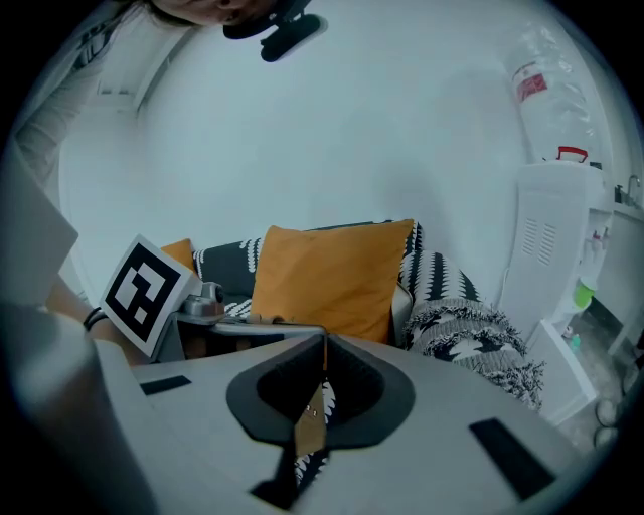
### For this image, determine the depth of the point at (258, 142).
57.6 centimeters

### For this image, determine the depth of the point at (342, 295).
32.3 centimeters

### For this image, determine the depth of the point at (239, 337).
10.3 centimeters

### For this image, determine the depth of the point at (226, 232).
83.6 centimeters

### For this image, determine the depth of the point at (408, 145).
42.6 centimeters

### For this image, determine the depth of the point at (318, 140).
51.1 centimeters

